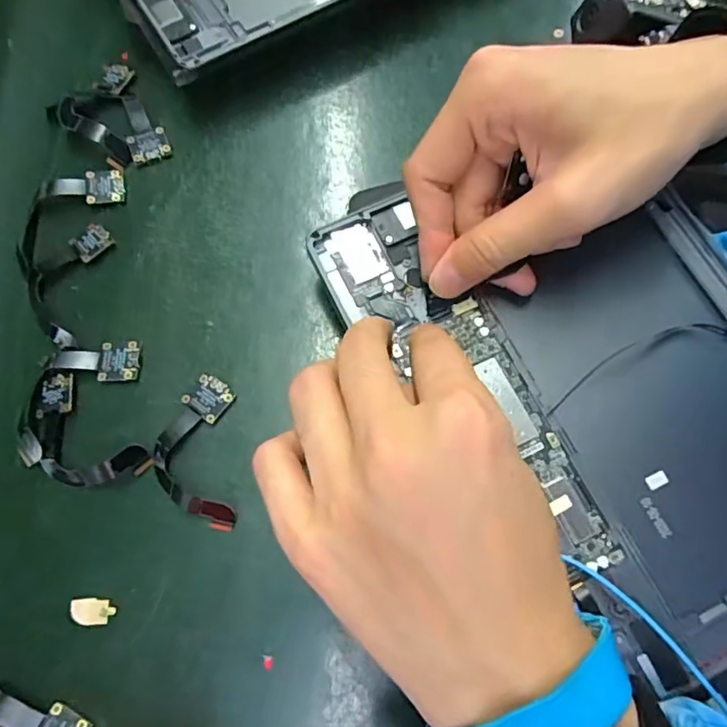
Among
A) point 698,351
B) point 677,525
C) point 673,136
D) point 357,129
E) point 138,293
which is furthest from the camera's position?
point 357,129

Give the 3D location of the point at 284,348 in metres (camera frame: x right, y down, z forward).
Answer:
(-0.039, -0.007, 0.270)

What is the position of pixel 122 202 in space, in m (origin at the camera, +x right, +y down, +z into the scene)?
(-0.129, -0.086, 0.291)

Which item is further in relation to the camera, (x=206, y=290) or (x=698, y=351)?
(x=206, y=290)

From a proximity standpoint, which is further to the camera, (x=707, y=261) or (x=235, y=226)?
(x=235, y=226)

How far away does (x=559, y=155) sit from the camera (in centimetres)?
20.5

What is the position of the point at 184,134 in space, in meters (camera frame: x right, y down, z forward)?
(-0.100, -0.128, 0.305)

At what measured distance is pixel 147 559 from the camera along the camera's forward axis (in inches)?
9.49

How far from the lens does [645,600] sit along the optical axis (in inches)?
8.29

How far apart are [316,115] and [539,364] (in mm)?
188

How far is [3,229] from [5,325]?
55 millimetres

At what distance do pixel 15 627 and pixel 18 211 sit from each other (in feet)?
0.672

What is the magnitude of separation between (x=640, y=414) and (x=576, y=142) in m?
0.119

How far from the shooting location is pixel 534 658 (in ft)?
0.507

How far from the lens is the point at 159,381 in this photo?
10.40 inches

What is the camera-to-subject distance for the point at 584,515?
22.0cm

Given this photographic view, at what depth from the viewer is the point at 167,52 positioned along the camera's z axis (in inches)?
11.16

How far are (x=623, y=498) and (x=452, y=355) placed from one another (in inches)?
4.18

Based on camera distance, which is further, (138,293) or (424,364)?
(138,293)

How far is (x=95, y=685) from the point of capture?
0.740 feet

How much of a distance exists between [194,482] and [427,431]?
14.1cm

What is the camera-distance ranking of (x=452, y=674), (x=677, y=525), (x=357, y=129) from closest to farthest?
(x=452, y=674), (x=677, y=525), (x=357, y=129)

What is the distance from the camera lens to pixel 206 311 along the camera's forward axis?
0.275 meters
